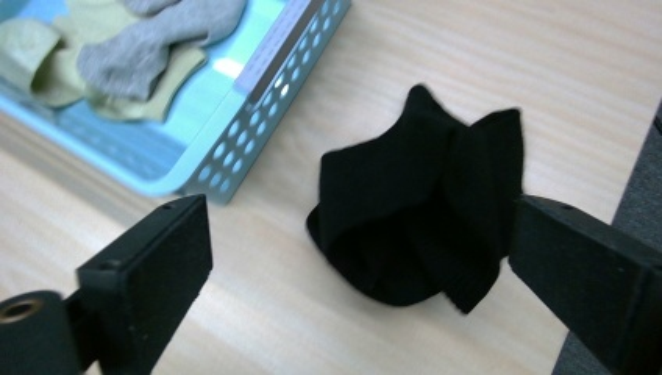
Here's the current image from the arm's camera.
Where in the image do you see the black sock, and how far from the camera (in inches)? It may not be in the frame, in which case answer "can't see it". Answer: [419, 207], 8 inches
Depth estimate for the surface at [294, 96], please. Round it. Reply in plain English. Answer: Somewhere near 10 inches.
